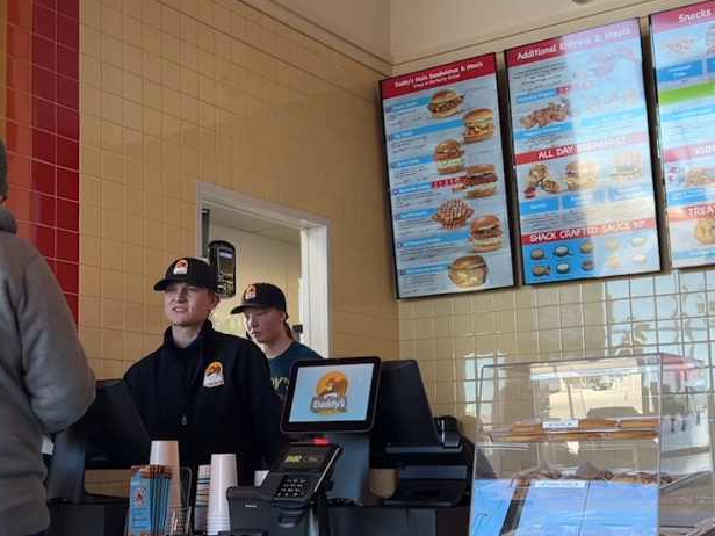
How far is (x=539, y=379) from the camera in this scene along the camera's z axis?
7.27 ft

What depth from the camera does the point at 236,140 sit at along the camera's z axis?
4717 mm

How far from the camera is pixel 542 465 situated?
7.01 ft

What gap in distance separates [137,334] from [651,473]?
257cm

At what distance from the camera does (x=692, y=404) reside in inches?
86.4

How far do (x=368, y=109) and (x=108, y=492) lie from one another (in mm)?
2718

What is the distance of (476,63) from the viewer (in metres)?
5.49

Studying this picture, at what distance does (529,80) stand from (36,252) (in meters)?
3.64

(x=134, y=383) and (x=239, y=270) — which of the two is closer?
(x=134, y=383)

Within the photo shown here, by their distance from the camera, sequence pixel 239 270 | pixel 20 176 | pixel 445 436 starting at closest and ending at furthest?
1. pixel 445 436
2. pixel 20 176
3. pixel 239 270

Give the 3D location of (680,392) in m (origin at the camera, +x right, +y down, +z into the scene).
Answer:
(0.67, 0.26, 2.13)

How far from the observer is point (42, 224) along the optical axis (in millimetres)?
3750

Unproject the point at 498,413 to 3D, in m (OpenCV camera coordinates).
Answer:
(0.30, 0.31, 2.21)

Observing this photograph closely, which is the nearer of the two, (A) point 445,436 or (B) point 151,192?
(A) point 445,436

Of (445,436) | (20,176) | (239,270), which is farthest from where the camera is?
(239,270)

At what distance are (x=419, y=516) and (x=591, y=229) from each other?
3.02 m

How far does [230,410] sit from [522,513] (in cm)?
187

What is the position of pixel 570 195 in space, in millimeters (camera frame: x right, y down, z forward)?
(1075, -366, 5173)

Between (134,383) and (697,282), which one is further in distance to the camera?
(697,282)

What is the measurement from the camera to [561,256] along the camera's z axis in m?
5.21

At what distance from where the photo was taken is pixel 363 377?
269 cm

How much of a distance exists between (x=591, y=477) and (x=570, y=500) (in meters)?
0.06

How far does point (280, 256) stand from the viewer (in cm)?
714
